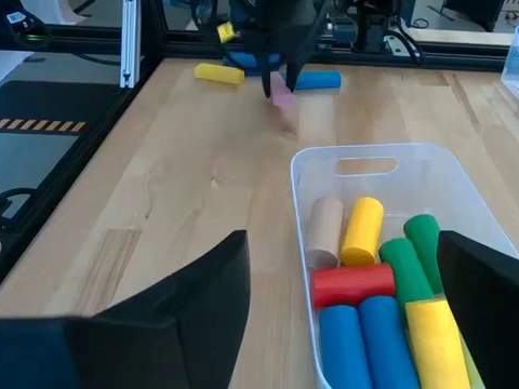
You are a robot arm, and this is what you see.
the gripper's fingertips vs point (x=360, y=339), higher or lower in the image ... higher
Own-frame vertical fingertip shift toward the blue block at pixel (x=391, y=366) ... down
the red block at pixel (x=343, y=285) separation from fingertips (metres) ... 0.158
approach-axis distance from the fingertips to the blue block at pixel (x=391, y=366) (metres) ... 0.070
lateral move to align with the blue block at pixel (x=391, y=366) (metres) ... right: 0.038
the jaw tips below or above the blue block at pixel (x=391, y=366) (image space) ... above
